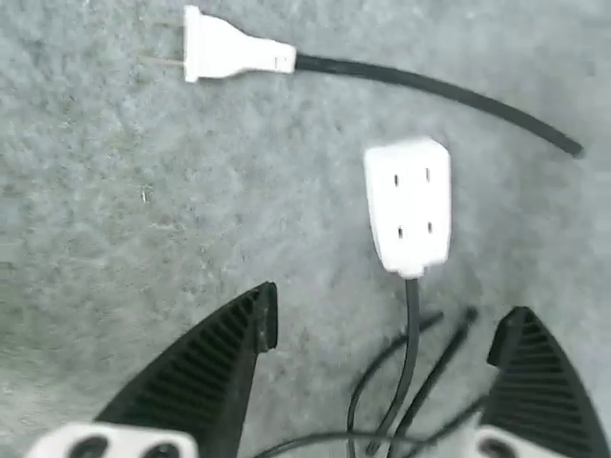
Input: Please tell me the depth of the white outlet socket located at (409, 205) as seen from the camera.
Output: 18.9 centimetres
Input: If you stretched a string from the white two-prong plug located at (224, 52) straight to the white outlet socket located at (409, 205), how long would it be?
Output: 9.7 centimetres
Input: The white two-prong plug located at (224, 52) is how far from the camera?
Output: 16.0 centimetres
Input: Okay, the surface at (396, 266) versus the surface at (311, 65): which one's closer to the camera?
Output: the surface at (311, 65)
Input: Can you tell how far the surface at (29, 359) is from the camera?
Output: 20.8 centimetres
Input: Check whether the surface at (207, 273) lies at a greater depth than the surface at (318, 77).
Output: yes
Input: Tell me if the surface at (423, 142) is nearer to the camera than 12 centimetres.
Output: no
